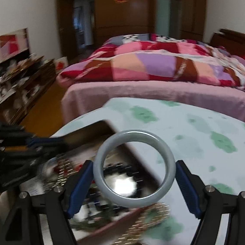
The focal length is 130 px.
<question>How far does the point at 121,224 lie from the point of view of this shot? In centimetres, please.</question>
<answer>14.0 centimetres</answer>
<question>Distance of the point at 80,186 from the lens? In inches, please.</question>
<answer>3.3 inches</answer>
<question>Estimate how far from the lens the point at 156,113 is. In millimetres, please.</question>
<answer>297 millimetres</answer>
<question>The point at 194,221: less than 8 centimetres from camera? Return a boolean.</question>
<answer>false</answer>
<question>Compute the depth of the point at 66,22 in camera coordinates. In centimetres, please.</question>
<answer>248.2 centimetres</answer>
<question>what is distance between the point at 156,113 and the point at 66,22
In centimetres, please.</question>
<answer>370.3 centimetres</answer>
